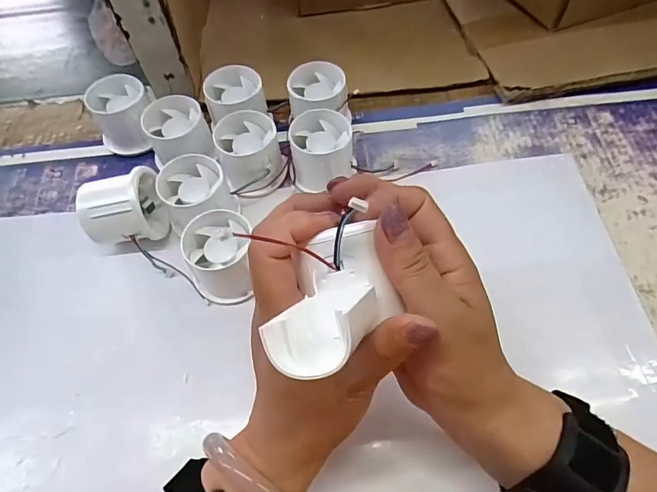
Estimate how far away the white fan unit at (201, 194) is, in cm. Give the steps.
Edge pixels: (156, 177), (239, 211)
Physical size: about 7.2 cm
Size in the image = sqrt((239 - 156)^2 + (211 - 177)^2) = 90 px
Focal length: about 450 px
Depth = focal length * physical size / size in the image = 450 * 7.2 / 90 = 36.0 cm
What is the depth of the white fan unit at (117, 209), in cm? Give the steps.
Edge pixels: (80, 225), (161, 200)
Physical size: about 6.8 cm
Size in the image = sqrt((161 - 80)^2 + (225 - 200)^2) = 85 px
Depth = focal length * physical size / size in the image = 450 * 6.8 / 85 = 36.0 cm
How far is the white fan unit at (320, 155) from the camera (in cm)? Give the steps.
Edge pixels: (320, 108), (320, 192)
Physical size: about 7.1 cm
Size in the image = 192 - 108 = 84 px
Depth = focal length * physical size / size in the image = 450 * 7.1 / 84 = 38.0 cm
